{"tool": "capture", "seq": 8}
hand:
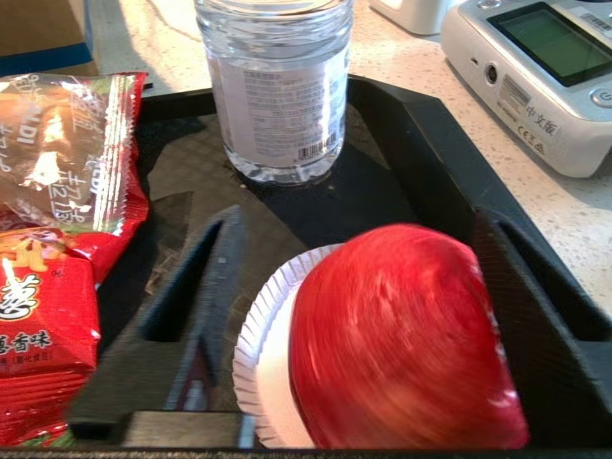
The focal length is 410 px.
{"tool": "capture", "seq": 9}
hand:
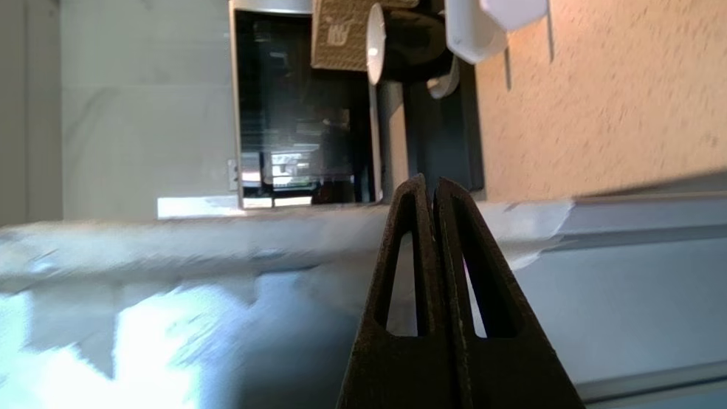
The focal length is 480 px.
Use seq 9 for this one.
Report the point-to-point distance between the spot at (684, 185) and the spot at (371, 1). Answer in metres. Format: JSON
{"estimate_m": 0.530}

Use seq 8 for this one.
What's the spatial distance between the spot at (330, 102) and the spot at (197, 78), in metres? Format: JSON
{"estimate_m": 0.149}

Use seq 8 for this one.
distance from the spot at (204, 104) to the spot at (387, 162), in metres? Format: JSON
{"estimate_m": 0.127}

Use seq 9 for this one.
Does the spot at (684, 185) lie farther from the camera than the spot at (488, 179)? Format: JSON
{"estimate": false}

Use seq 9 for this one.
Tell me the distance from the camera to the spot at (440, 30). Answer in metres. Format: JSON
{"estimate_m": 0.568}

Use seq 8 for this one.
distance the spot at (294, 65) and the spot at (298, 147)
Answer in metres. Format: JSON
{"estimate_m": 0.047}

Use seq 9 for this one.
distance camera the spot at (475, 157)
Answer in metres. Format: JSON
{"estimate_m": 0.559}

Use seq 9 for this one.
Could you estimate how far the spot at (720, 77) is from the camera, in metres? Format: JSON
{"estimate_m": 0.246}

